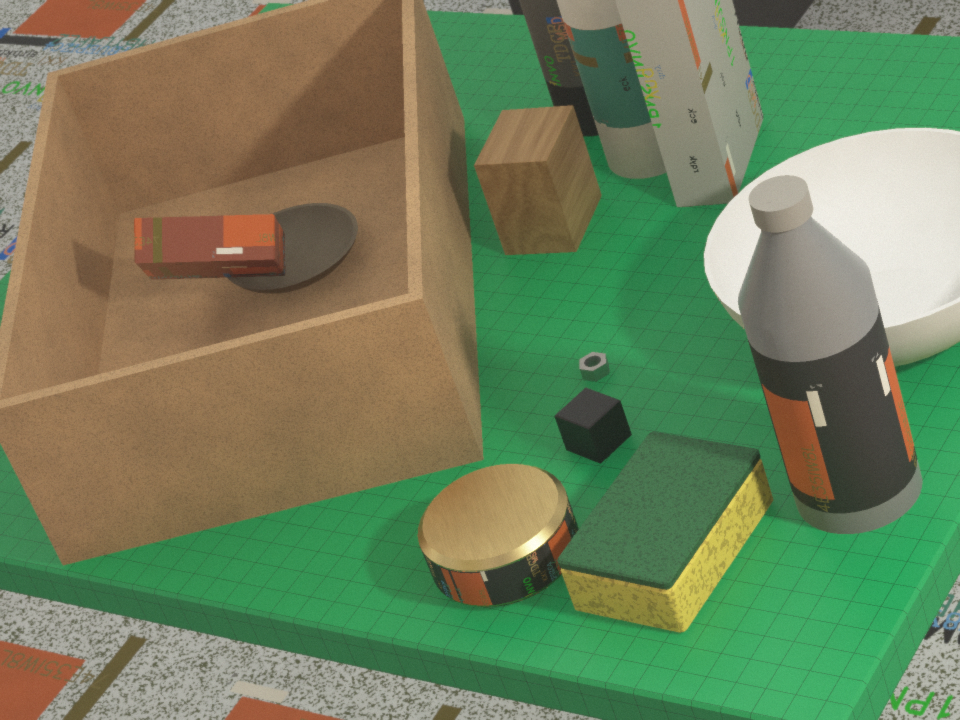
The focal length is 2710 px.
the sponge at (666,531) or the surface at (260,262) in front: The sponge at (666,531).
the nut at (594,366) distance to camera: 1.60 meters.
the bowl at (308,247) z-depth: 1.79 meters.
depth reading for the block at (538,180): 1.68 meters.
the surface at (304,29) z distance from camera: 1.82 meters.
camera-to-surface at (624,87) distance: 1.71 meters.
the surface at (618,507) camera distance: 1.44 meters.
